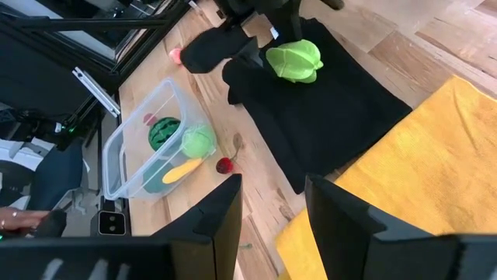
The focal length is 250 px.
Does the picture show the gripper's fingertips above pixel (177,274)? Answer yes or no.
yes
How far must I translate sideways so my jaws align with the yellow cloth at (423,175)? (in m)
0.134 m to the right
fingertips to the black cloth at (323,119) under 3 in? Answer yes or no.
no
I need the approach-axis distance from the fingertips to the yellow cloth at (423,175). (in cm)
around 9.3 cm
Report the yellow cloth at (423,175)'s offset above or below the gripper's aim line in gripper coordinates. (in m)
0.047 m down
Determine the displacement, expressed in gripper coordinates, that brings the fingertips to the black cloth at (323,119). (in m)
0.068 m to the right / 0.022 m down / 0.178 m forward
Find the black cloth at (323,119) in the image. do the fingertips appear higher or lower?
lower
